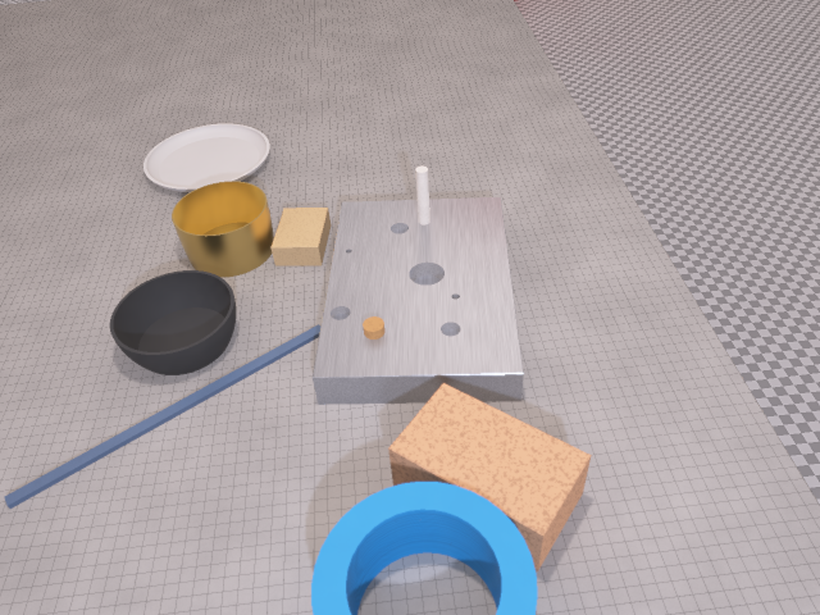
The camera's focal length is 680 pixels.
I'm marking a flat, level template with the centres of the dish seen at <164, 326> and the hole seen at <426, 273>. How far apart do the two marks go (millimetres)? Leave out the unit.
193
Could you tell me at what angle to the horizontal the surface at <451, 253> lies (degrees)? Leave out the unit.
0
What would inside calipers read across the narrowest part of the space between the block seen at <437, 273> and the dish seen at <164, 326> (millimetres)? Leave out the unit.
67
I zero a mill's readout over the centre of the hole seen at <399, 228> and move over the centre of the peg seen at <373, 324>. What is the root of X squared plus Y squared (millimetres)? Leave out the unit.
123
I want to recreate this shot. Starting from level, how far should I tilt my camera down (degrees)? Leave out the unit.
43
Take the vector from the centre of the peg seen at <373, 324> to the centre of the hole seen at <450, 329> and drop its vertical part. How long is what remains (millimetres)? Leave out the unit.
54
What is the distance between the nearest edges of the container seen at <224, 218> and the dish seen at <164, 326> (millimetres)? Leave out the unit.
28
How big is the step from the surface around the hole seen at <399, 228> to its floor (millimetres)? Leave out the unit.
7
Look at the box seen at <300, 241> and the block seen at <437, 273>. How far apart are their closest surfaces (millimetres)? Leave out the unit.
14
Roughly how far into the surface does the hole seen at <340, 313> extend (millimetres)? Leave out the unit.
8
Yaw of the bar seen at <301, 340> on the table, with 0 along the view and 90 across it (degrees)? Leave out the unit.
55
